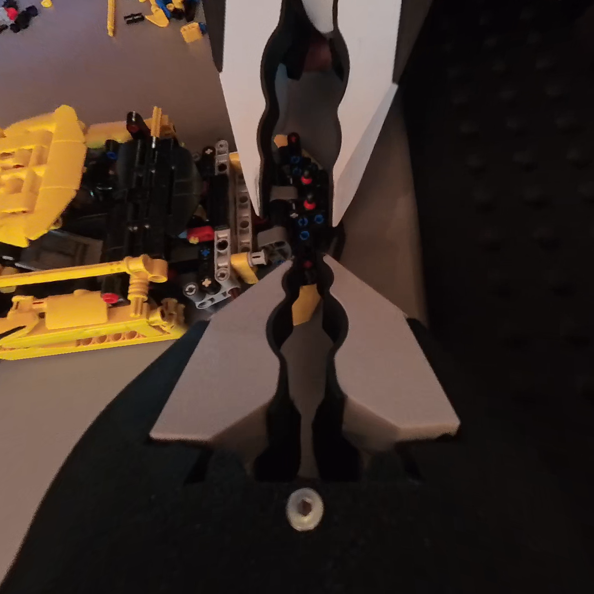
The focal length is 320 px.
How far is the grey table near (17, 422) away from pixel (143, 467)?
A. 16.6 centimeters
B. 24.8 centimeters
A.
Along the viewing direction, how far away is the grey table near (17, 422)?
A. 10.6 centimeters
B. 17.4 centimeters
B.
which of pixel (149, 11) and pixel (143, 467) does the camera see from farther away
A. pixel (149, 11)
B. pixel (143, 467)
A.
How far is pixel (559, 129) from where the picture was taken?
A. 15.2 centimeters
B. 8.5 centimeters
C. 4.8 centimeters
A.
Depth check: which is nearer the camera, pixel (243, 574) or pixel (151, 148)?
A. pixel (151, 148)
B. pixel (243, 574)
B.
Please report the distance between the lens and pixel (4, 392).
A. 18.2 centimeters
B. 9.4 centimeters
A.
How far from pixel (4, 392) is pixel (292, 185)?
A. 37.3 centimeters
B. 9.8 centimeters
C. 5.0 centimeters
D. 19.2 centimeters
D.
